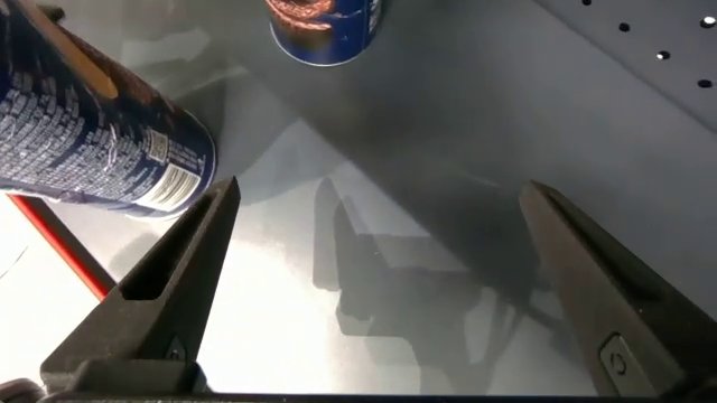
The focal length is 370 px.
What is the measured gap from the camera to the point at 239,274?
0.209m

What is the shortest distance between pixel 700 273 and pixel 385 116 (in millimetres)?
195

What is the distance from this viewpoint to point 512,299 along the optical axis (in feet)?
0.657

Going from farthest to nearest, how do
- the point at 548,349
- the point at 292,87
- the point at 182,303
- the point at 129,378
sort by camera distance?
the point at 292,87 → the point at 548,349 → the point at 182,303 → the point at 129,378

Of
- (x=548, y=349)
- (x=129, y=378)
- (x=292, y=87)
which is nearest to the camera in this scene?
(x=129, y=378)

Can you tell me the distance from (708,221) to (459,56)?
170mm

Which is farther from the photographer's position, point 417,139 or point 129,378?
point 417,139

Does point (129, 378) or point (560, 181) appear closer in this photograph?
point (129, 378)

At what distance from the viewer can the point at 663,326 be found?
0.068 metres

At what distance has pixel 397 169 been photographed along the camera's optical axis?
0.717ft

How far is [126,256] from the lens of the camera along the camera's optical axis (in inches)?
8.21

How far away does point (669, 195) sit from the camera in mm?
208

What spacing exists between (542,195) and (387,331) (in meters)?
0.124

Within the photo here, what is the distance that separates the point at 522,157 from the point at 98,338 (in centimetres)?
21.5

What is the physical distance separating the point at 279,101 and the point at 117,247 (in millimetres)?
129

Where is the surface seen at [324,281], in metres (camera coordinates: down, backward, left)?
(0.046, -0.207, 0.018)

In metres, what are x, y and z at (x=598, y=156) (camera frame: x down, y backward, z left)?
(-0.026, -0.214, -0.143)

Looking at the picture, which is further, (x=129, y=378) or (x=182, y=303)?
(x=182, y=303)

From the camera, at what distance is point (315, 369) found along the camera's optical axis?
19.7cm

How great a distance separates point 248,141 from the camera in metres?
0.226

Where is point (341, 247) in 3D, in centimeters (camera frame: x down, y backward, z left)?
(2.7, -21.0, 0.9)

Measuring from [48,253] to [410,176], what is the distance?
0.701 feet

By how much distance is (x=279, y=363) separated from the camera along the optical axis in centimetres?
19.8
